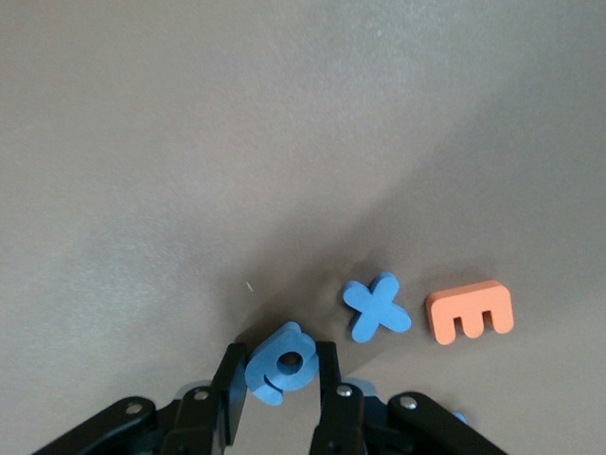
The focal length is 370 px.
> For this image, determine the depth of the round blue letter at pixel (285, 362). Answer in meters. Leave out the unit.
0.155
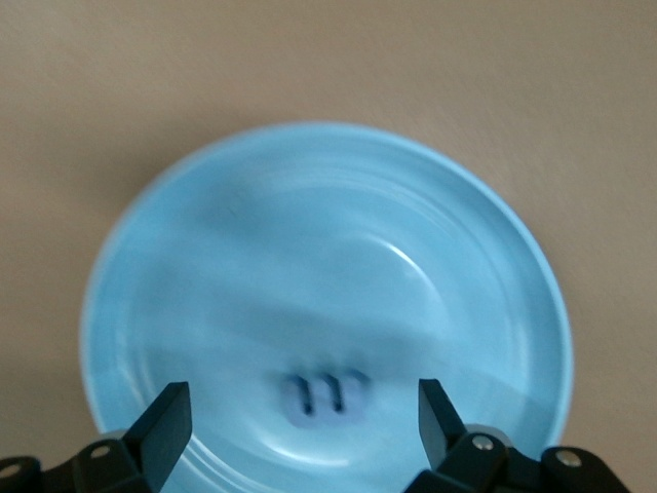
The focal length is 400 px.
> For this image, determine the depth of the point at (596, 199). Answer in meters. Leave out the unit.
0.163
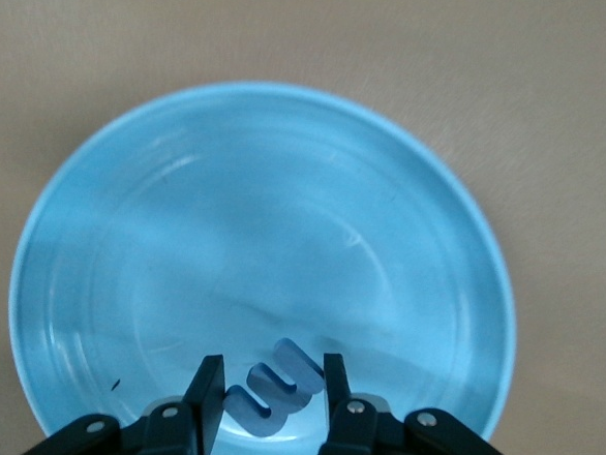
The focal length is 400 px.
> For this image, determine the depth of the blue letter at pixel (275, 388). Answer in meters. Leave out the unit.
0.142
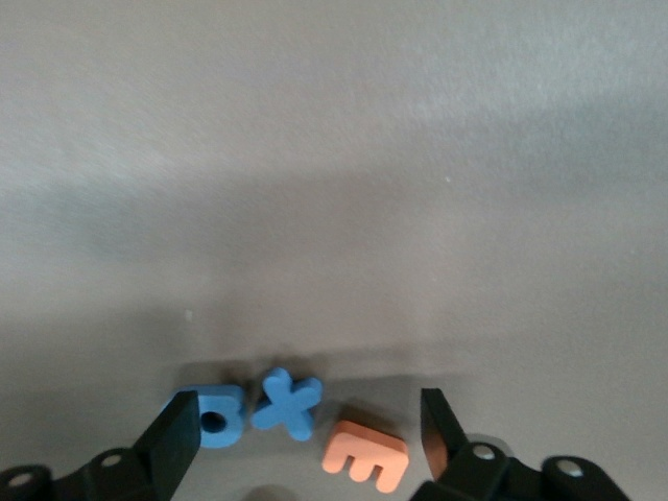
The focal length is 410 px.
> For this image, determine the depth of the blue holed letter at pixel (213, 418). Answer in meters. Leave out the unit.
0.162
